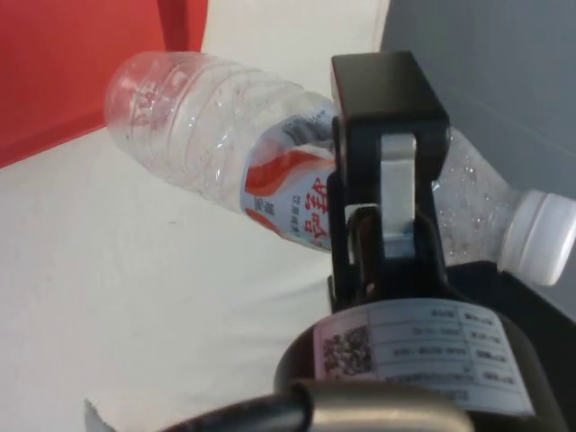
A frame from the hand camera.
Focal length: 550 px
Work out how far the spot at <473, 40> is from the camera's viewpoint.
Around 1244 millimetres.
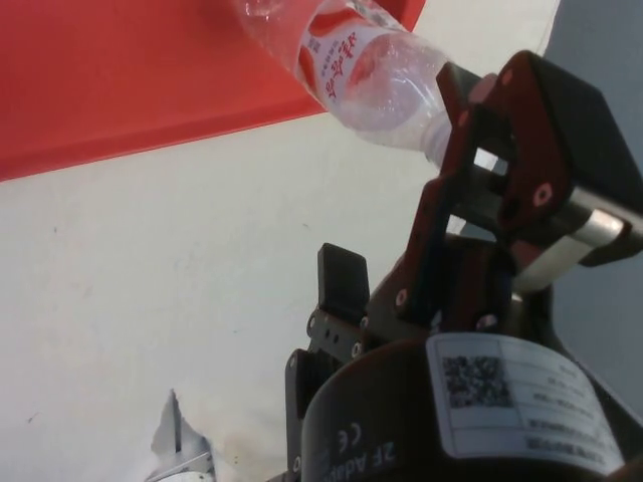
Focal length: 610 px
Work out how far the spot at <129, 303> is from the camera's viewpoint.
Around 584 millimetres.
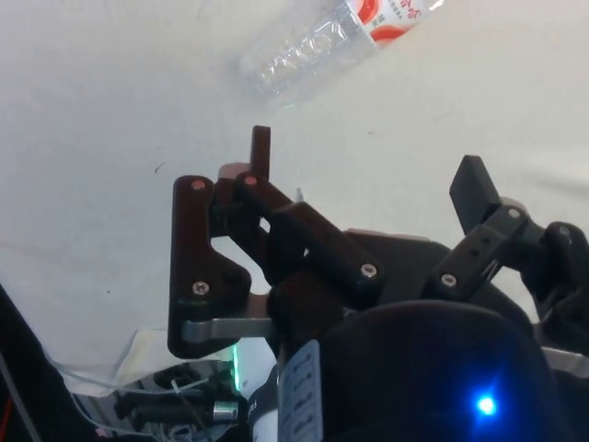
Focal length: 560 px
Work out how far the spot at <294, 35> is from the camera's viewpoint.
Around 504 millimetres.
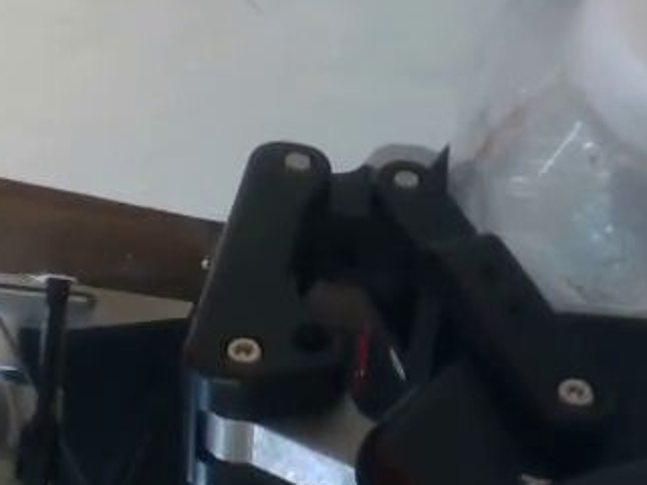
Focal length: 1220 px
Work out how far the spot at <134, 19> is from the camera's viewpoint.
Around 399 millimetres.
